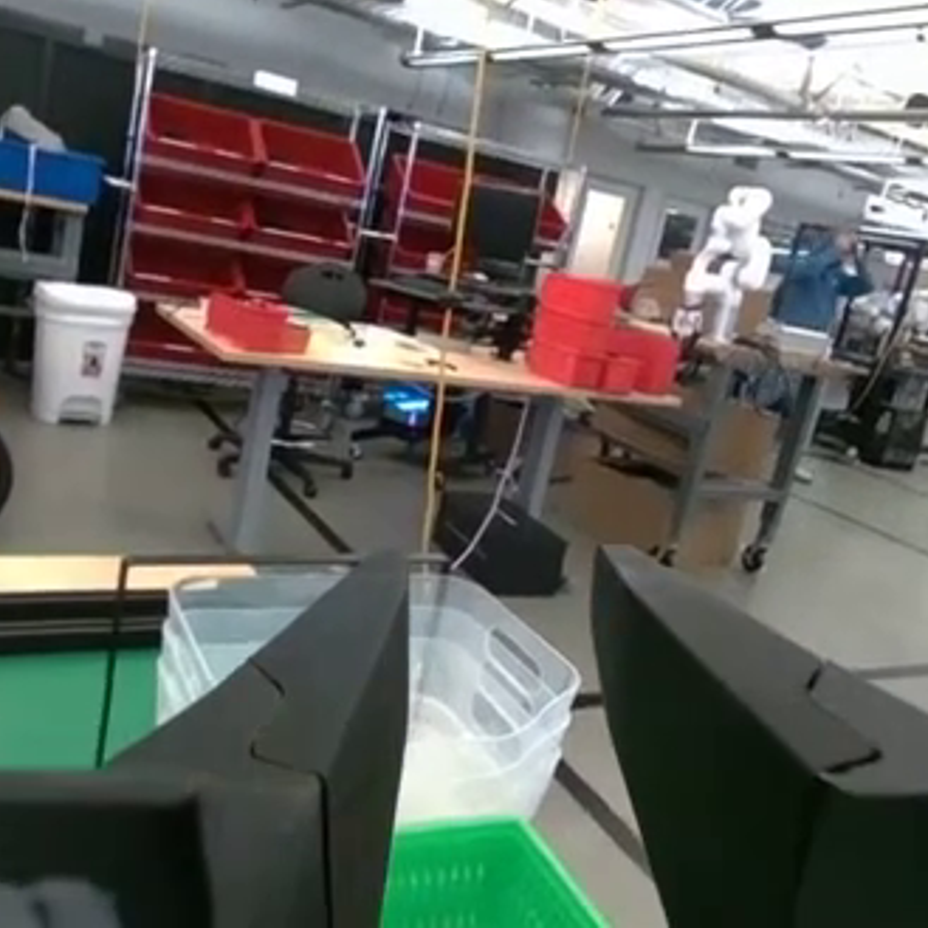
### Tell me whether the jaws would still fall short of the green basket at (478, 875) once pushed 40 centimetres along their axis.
no

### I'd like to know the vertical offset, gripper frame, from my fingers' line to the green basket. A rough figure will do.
29 centimetres down

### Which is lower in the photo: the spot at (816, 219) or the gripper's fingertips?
the gripper's fingertips

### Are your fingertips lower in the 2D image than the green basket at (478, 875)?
no

